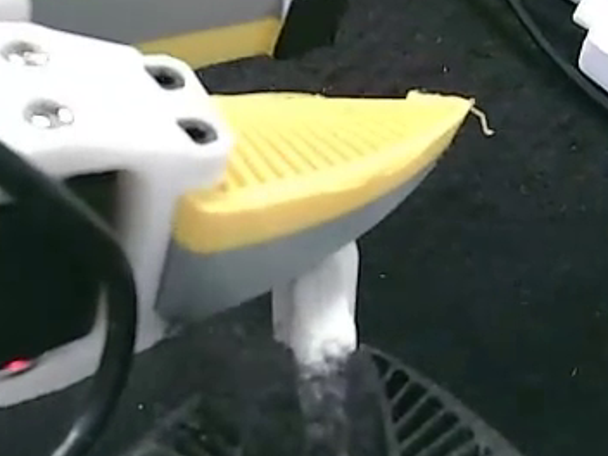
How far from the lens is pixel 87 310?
3.82 inches

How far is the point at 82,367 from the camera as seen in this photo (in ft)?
0.339

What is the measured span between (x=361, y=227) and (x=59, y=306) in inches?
1.69

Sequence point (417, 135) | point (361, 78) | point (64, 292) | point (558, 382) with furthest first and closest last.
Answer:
point (361, 78) → point (558, 382) → point (417, 135) → point (64, 292)

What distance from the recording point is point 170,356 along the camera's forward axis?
209 mm

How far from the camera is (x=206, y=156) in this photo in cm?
9.2

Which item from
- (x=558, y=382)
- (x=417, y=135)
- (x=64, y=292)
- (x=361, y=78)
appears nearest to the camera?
(x=64, y=292)

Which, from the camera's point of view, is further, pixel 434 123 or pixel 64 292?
pixel 434 123

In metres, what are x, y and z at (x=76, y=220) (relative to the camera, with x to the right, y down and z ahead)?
(-0.024, -0.001, 0.085)

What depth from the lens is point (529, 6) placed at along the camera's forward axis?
234 millimetres

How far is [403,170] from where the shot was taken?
0.118m

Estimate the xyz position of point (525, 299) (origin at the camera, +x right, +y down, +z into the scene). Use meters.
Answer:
(0.059, 0.019, 0.205)

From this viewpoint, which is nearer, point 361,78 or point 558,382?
point 558,382

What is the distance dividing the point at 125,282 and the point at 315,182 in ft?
0.093

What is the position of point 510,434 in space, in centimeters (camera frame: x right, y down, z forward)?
(5.3, 5.3, 19.5)

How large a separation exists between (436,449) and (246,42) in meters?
0.083

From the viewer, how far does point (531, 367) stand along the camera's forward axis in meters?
0.199

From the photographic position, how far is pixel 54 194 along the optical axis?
3.23 inches

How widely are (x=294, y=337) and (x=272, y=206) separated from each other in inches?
1.34

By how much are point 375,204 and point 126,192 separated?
0.038 metres

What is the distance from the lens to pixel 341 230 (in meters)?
0.111

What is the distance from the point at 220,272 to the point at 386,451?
0.034m

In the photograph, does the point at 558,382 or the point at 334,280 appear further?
the point at 558,382
